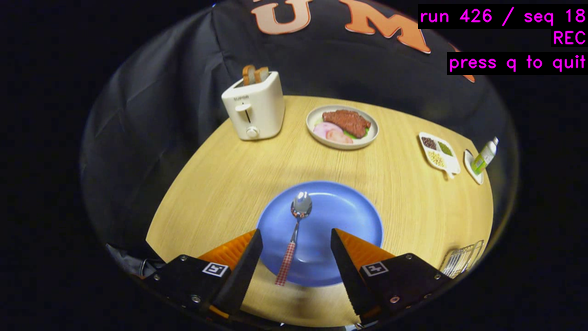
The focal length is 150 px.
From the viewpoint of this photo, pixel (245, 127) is 35.9cm away.
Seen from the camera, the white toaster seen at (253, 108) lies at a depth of 31.0cm.
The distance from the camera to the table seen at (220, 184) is 32.1cm.
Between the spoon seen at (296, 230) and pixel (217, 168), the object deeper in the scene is pixel (217, 168).
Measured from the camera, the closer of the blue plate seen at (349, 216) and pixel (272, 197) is the blue plate seen at (349, 216).
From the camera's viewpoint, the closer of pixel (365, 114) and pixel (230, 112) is pixel (230, 112).
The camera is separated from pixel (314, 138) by 39.2cm.
